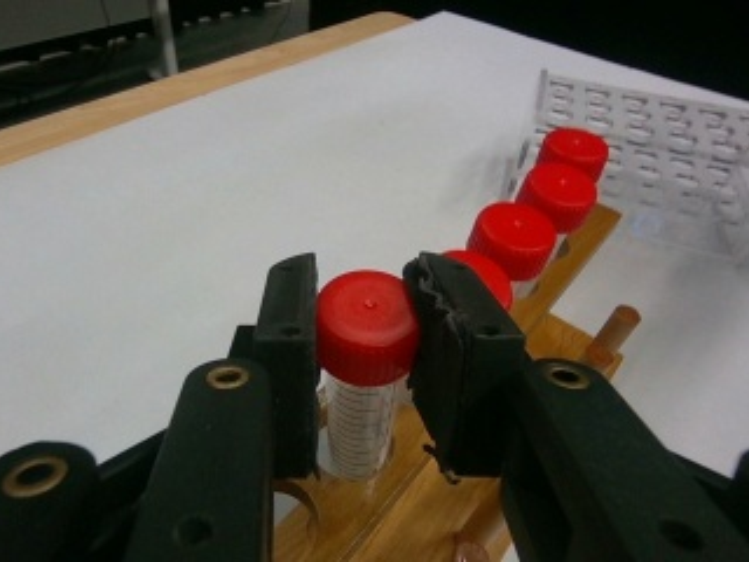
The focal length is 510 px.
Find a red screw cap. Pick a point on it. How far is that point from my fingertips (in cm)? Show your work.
Where the fingertips would meet: at (361, 315), depth ≈ 11.4 cm
Red screw cap: at (558, 193), depth ≈ 14.6 cm
Ahead = object depth − fingertip depth = 14.6 − 11.4 = 3.2 cm
Right of the fingertips ≈ 6.0 cm
Down from the fingertips ≈ -3.3 cm
Straight-line distance = √(ahead² + right² + down²) = √(3.2² + 6.0² + (-3.3)²) = 7.6 cm
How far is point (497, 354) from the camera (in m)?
0.072
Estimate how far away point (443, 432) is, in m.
0.081
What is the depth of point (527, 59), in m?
0.576
